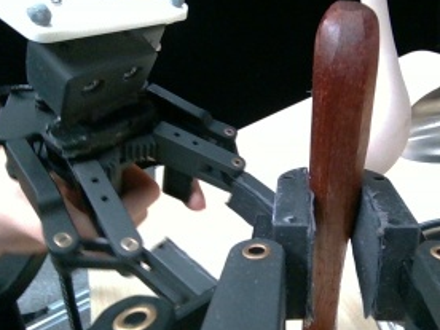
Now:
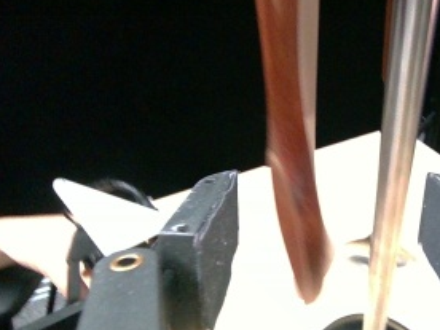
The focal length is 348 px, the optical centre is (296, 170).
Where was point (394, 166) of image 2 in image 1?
moved
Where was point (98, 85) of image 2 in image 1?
hidden
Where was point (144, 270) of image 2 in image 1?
on the gripper
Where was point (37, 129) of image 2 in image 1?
hidden
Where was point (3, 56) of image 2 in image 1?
out of view
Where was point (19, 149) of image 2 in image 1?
hidden
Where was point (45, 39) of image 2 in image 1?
hidden
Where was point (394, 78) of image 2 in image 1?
moved
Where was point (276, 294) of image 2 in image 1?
hidden
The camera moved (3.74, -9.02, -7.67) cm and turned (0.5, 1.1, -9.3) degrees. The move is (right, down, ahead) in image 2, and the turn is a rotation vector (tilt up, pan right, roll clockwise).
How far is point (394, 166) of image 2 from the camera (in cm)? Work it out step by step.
In image 1: it moved, so can't triangulate
Depth ≈ 17.4 cm
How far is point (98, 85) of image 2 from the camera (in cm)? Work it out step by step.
In image 1: hidden, so can't triangulate
Depth ≈ 101.3 cm
